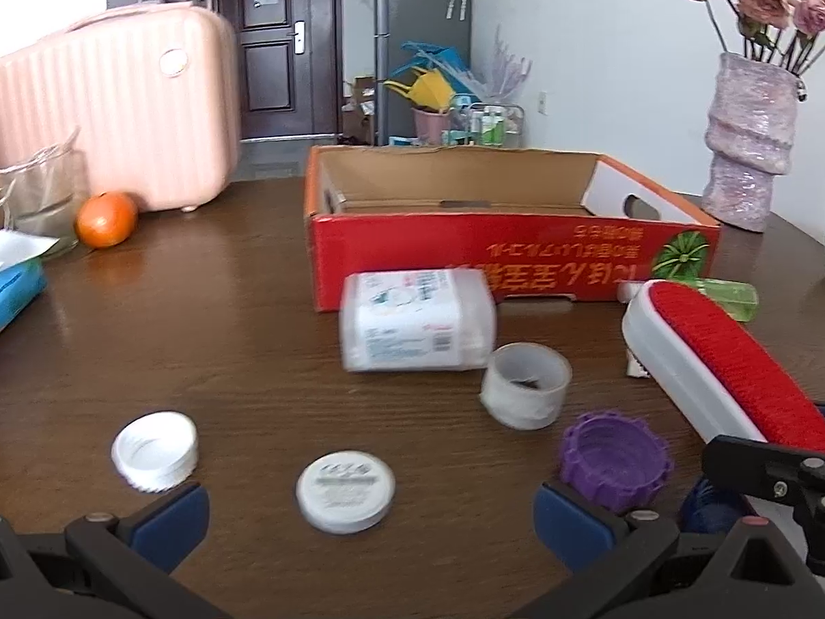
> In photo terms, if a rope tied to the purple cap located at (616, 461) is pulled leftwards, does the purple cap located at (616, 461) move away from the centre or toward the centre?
toward the centre
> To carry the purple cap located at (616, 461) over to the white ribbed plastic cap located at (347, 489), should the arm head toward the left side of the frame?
yes
